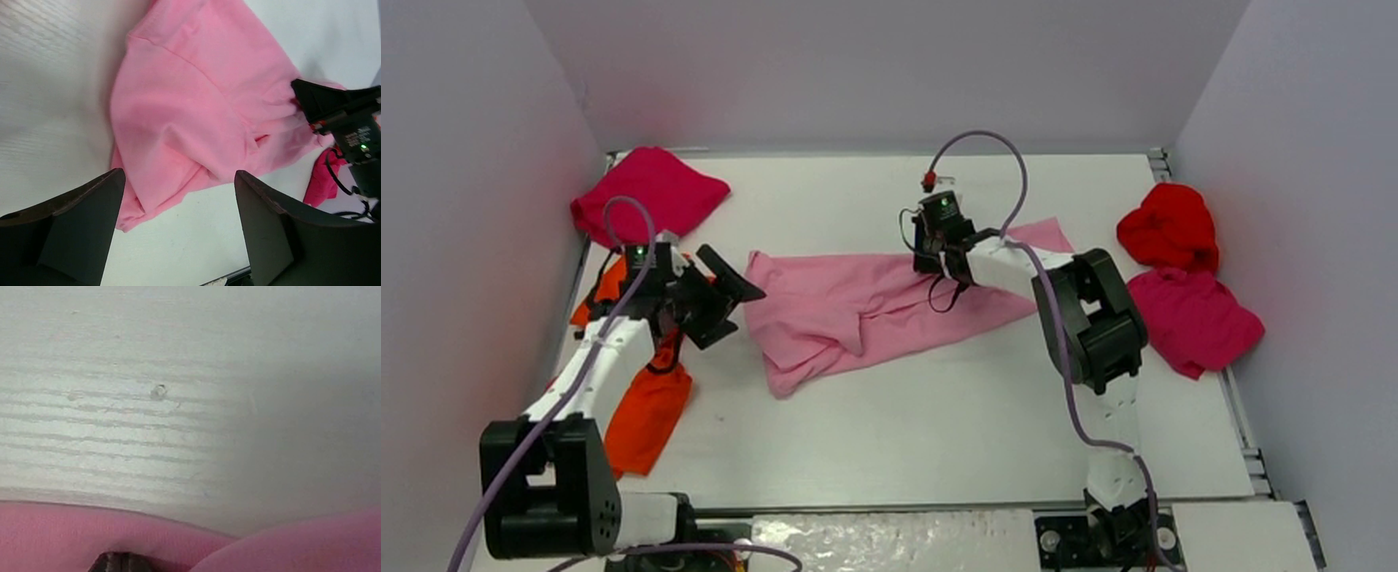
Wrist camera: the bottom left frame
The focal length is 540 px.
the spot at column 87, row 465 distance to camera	14.7 cm
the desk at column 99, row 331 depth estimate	14.8 cm
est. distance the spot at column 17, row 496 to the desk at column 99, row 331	5.2 cm
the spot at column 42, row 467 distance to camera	14.8 cm
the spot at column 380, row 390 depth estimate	14.2 cm
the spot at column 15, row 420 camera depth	15.0 cm
